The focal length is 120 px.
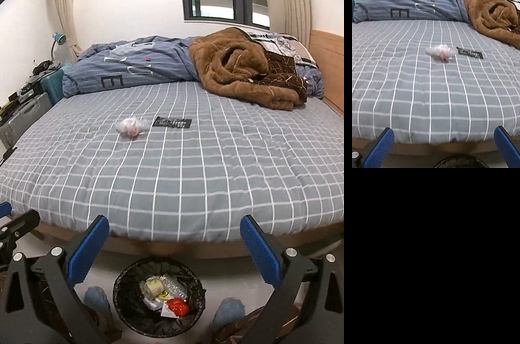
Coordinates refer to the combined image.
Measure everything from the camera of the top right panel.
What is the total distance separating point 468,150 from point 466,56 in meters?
0.373

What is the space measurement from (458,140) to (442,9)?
2.952ft

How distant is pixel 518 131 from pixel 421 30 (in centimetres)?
71.7

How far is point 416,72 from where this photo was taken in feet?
1.302

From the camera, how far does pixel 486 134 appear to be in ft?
0.941

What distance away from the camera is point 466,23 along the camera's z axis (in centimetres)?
92.1

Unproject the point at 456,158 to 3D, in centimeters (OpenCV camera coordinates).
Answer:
(8.4, 30.6, 44.8)

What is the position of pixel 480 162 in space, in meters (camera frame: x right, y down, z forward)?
(0.184, 0.331, 0.424)

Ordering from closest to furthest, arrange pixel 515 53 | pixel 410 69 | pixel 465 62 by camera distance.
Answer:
pixel 410 69
pixel 465 62
pixel 515 53

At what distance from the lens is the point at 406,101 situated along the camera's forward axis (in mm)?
307

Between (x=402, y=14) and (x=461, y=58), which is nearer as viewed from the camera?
(x=461, y=58)

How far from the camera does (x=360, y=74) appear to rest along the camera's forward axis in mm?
367

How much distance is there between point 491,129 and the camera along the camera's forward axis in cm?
28.7

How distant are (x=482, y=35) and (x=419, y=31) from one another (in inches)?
16.52

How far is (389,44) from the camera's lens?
53.8cm

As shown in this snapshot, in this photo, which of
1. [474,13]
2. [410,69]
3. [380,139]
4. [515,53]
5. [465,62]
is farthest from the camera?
[474,13]

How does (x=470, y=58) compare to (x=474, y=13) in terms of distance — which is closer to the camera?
(x=470, y=58)

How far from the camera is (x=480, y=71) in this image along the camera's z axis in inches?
17.02

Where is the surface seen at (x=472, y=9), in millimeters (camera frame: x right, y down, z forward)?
(267, -577, 797)

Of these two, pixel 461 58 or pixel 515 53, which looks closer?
pixel 461 58

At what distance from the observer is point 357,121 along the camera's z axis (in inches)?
10.74

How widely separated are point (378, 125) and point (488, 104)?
296 mm

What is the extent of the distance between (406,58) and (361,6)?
85.8 centimetres
